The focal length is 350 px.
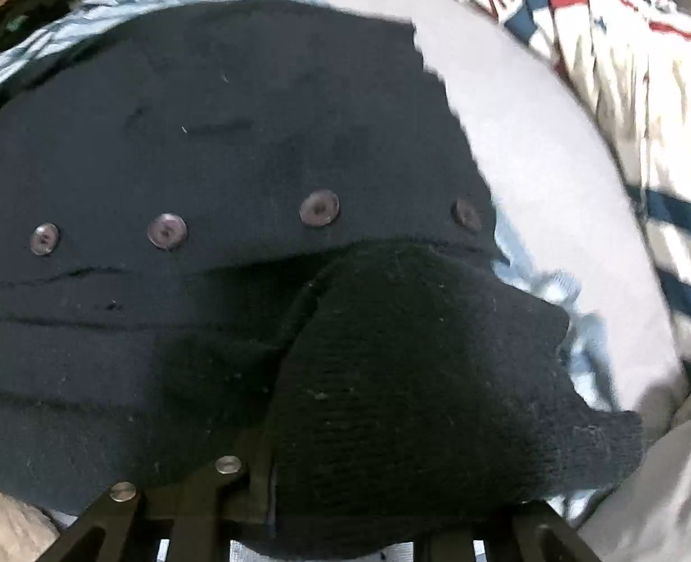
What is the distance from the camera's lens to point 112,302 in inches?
5.22

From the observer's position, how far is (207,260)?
147 millimetres

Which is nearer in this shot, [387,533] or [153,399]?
[387,533]

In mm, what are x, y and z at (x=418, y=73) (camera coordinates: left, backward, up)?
(-57, -222, 155)

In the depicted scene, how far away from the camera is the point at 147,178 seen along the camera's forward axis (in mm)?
156

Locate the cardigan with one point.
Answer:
[202,154]

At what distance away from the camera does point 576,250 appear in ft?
0.72

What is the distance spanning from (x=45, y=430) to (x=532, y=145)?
376 mm

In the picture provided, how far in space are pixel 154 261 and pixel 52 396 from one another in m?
0.08

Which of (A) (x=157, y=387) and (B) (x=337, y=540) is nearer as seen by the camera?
(B) (x=337, y=540)

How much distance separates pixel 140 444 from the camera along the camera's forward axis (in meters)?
0.11

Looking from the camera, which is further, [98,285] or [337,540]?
[98,285]

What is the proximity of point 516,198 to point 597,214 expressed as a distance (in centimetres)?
10.7

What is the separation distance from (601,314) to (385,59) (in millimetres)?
243

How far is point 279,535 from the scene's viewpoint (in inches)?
2.49

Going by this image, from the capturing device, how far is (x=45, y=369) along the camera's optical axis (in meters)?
0.11

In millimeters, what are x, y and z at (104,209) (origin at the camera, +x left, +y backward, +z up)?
(125, -146, 40)

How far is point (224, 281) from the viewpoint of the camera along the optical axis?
0.14 metres
